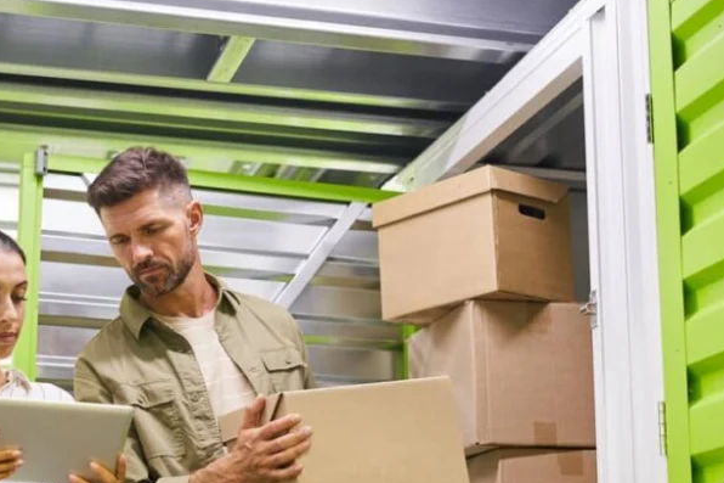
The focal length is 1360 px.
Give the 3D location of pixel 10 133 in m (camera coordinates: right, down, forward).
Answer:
(-1.07, -0.33, 4.15)

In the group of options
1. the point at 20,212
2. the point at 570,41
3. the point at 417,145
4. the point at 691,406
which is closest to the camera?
the point at 691,406

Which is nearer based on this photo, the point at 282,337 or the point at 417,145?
the point at 282,337

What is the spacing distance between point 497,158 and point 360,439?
1.61 meters

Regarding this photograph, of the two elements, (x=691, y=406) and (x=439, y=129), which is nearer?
(x=691, y=406)

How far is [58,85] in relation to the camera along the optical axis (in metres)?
3.94

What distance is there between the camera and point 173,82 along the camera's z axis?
12.5ft

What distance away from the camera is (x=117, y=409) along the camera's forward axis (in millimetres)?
2504

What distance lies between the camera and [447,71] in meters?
4.03

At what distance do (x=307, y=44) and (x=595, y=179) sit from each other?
1031mm

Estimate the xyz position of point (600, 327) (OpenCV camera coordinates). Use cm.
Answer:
(51, 18, 291)

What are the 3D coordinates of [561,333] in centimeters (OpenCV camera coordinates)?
(52, 24, 356)

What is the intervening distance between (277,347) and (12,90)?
1237 mm

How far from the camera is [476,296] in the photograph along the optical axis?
3446 millimetres

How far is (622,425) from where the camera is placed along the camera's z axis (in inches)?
110

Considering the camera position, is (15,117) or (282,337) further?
(15,117)

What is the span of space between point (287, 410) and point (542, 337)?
99 centimetres

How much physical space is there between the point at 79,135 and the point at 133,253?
124 centimetres

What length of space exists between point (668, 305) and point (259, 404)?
2.75 ft

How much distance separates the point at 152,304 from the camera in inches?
126

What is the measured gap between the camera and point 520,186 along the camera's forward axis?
348cm

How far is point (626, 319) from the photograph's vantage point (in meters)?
2.80

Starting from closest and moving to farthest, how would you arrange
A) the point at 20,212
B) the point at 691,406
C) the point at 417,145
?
the point at 691,406 < the point at 20,212 < the point at 417,145
